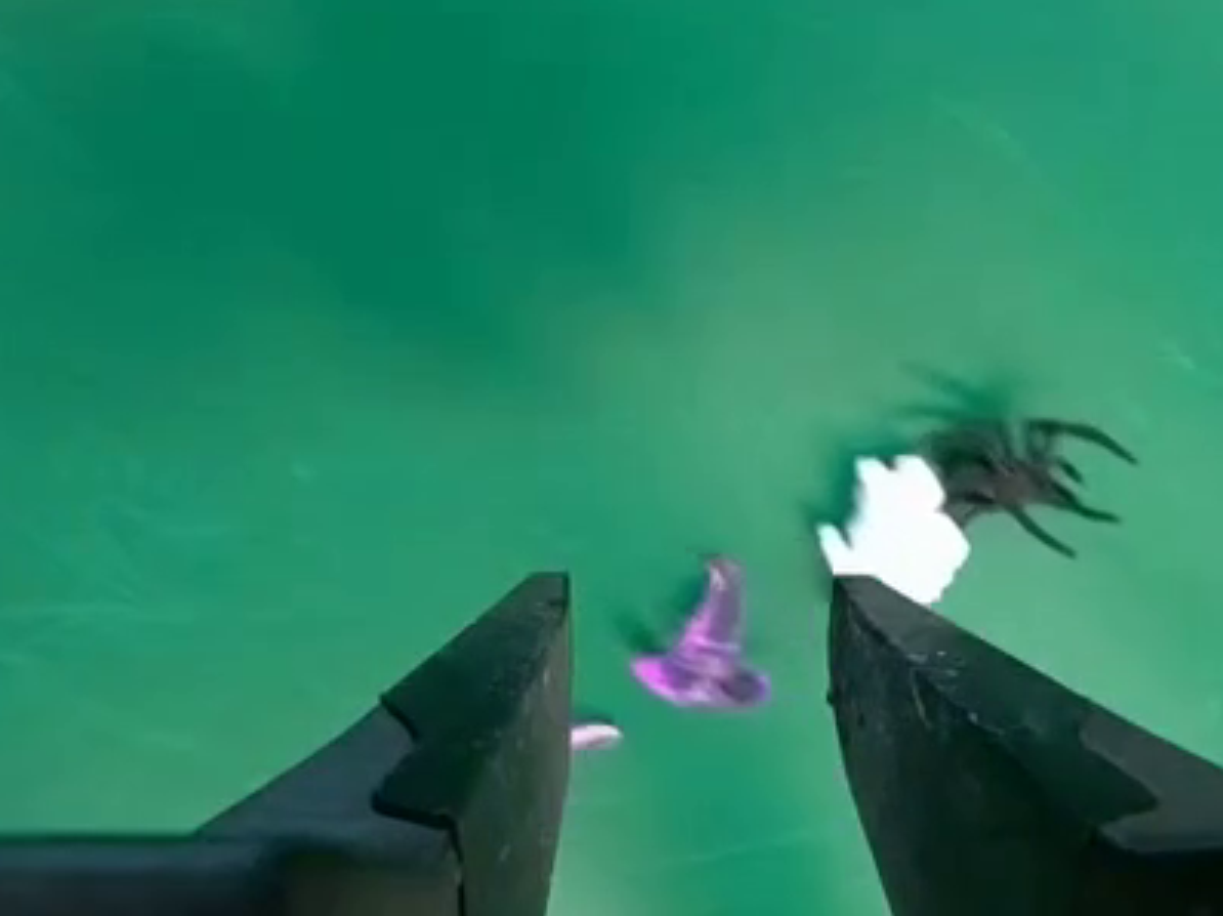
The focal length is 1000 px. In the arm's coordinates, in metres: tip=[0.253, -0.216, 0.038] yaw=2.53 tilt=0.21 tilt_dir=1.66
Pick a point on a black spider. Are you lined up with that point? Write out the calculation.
Black spider: pixel (1012, 468)
Going straight down, the gripper lands at: (663, 439)
Gap right in the picture: about 0.058 m
Gap up in the picture: about -0.012 m
Picture right, in the arm's axes = (cos(yaw), sin(yaw)) = (cos(2.53), sin(2.53)) = (-0.819, 0.574)
Picture up, in the arm's axes = (-sin(yaw), cos(yaw)) = (-0.574, -0.819)
Move = gap right * picture right + gap up * picture up = 0.058 * (-0.819, 0.574) + (-0.012) * (-0.574, -0.819) = (-0.041, 0.043) m
New position = tip + move = (0.253, -0.216) + (-0.041, 0.043) = (0.212, -0.173) m
Length of the move = sqrt((-0.041)^2 + 0.043^2) = 0.059 m
Lined up (within 0.02 m)? 0.059 >= 0.02, so no
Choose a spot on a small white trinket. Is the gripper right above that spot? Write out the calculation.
Small white trinket: pixel (898, 530)
Going straight down, the gripper lands at: (663, 439)
Gap right in the picture: about 0.040 m
Gap up in the picture: about -0.020 m
Picture right, in the arm's axes = (cos(yaw), sin(yaw)) = (cos(2.53), sin(2.53)) = (-0.819, 0.574)
Picture up, in the arm's axes = (-sin(yaw), cos(yaw)) = (-0.574, -0.819)
Move = gap right * picture right + gap up * picture up = 0.040 * (-0.819, 0.574) + (-0.020) * (-0.574, -0.819) = (-0.021, 0.039) m
New position = tip + move = (0.253, -0.216) + (-0.021, 0.039) = (0.232, -0.177) m
Length of the move = sqrt((-0.021)^2 + 0.039^2) = 0.044 m
Lined up (within 0.02 m)? 0.044 >= 0.02, so no
